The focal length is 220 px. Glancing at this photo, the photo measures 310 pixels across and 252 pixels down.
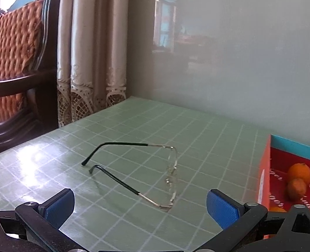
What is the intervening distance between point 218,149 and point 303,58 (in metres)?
0.329

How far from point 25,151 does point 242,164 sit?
348 mm

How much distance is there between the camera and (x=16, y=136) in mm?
605

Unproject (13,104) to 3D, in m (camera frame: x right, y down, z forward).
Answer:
(-0.509, -0.087, 0.669)

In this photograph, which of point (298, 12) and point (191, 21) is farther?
point (191, 21)

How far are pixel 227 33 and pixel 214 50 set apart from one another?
0.191 ft

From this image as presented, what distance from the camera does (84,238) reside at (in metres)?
0.177

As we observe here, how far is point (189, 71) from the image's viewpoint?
582 millimetres

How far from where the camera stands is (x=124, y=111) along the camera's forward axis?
504 mm

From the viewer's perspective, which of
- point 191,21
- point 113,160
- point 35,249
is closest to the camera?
point 35,249

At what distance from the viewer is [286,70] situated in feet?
1.486

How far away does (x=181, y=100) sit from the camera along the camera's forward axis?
61.7 centimetres

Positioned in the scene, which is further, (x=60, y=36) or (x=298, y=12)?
(x=60, y=36)

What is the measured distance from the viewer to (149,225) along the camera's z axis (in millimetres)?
204

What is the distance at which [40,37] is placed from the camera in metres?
0.625

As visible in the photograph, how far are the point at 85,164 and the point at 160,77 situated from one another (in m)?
0.407

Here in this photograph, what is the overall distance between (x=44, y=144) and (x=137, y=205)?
197mm

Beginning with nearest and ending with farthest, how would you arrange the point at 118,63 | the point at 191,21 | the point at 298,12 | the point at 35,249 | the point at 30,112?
the point at 35,249, the point at 298,12, the point at 191,21, the point at 118,63, the point at 30,112

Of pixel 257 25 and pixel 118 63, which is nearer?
pixel 257 25

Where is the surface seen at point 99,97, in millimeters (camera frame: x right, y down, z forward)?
(-167, -87, 638)

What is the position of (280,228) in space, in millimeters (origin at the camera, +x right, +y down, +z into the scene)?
(52, 40, 71)

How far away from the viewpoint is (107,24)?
0.572m

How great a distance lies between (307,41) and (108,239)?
1.848 feet
